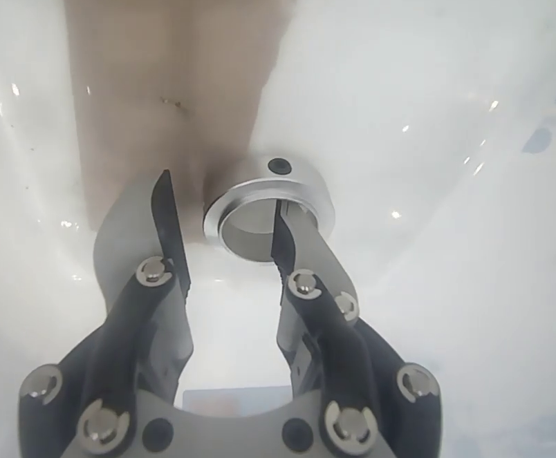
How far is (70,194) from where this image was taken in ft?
0.41

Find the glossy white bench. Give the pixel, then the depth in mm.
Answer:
(460, 48), 99 mm

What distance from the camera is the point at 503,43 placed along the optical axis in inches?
3.93

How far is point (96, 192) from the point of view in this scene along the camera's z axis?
12.4 cm

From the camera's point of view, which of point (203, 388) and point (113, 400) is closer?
point (113, 400)

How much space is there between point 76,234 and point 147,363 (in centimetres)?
9.6

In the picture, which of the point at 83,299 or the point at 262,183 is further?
the point at 83,299

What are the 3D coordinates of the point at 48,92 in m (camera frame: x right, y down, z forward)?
(-0.072, -0.043, 0.092)

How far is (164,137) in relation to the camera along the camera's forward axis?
0.11 metres

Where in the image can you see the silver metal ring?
(289, 177)

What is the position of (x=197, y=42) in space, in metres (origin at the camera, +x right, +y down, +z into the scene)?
(-0.022, -0.053, 0.088)

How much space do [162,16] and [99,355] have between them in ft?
0.28

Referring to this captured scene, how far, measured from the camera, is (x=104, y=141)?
0.354 feet

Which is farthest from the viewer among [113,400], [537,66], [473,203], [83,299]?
[83,299]

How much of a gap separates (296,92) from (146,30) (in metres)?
0.05

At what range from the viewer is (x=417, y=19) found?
0.09 meters

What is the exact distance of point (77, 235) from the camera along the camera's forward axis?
141mm

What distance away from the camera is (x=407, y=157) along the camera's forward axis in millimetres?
129
